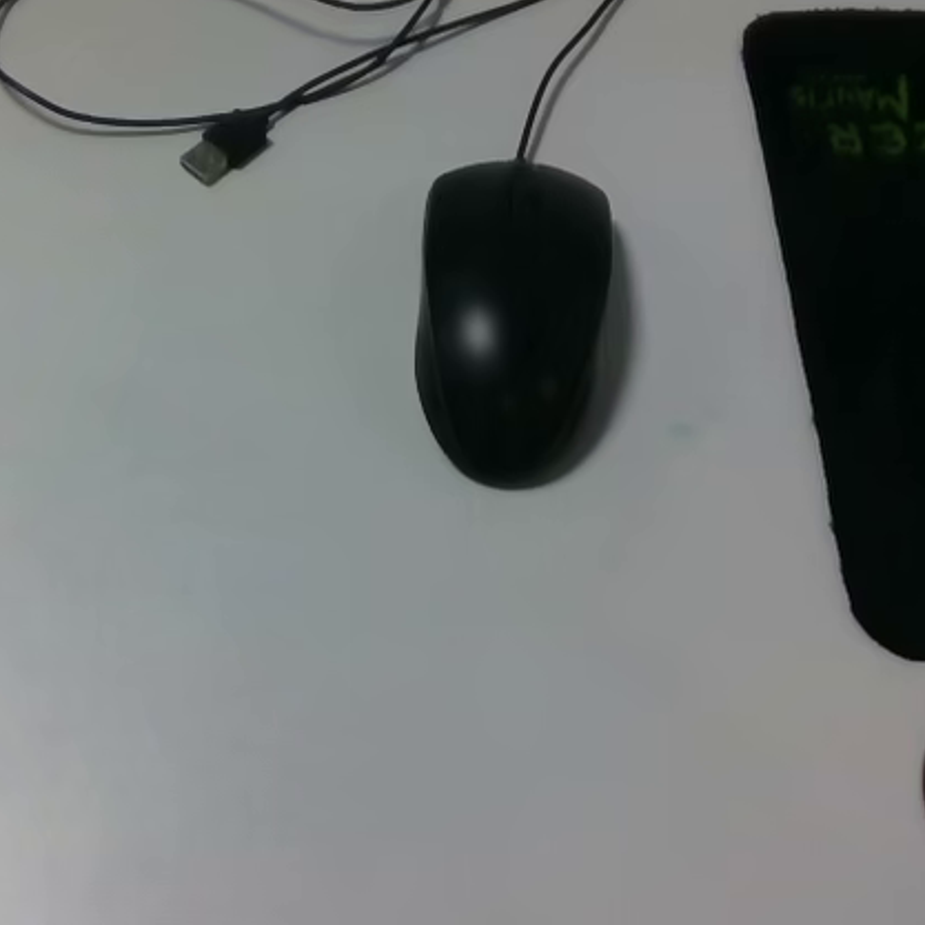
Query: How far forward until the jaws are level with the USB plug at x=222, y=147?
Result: 14 inches
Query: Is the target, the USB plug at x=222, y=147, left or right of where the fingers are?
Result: Left
